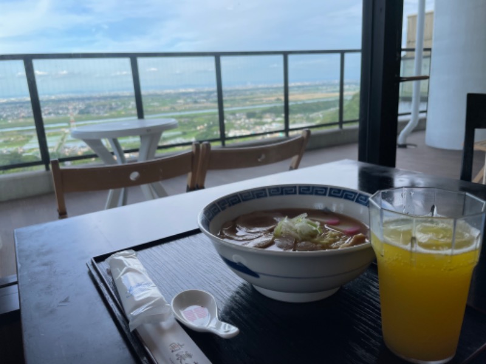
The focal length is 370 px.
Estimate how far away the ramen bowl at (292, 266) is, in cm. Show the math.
Endpoints: (198, 224), (369, 224)
Actual size ≈ 18.8 cm
Size in pixels = 369 − 198 = 171 px
Depth = focal length × actual size ÷ size in pixels = 370 × 18.8 ÷ 171 = 40.7 cm
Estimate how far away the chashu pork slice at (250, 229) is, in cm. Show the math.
Endpoints: (218, 235), (282, 215)
Actual size ≈ 9.7 cm
Size in pixels = √((282 − 218)² + (235 − 215)²) = 67 px
Depth = focal length × actual size ÷ size in pixels = 370 × 9.7 ÷ 67 = 53.6 cm
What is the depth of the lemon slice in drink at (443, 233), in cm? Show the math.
Endpoints: (415, 234), (478, 234)
Actual size ≈ 5.7 cm
Size in pixels = 478 − 415 = 63 px
Depth = focal length × actual size ÷ size in pixels = 370 × 5.7 ÷ 63 = 33.5 cm
